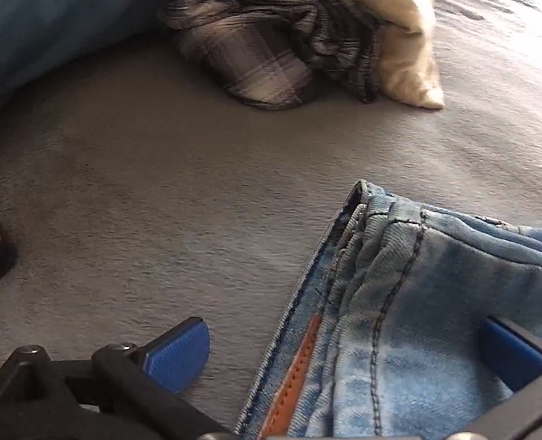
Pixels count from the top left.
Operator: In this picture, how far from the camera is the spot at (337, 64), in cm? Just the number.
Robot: 23.1
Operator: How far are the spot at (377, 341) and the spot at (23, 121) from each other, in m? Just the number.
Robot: 0.249
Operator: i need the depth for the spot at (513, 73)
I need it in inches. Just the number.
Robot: 11.1
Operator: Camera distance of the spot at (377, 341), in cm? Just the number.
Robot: 12.4
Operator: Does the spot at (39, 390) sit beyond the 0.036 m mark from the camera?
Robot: Yes
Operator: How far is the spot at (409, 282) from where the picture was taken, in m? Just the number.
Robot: 0.126
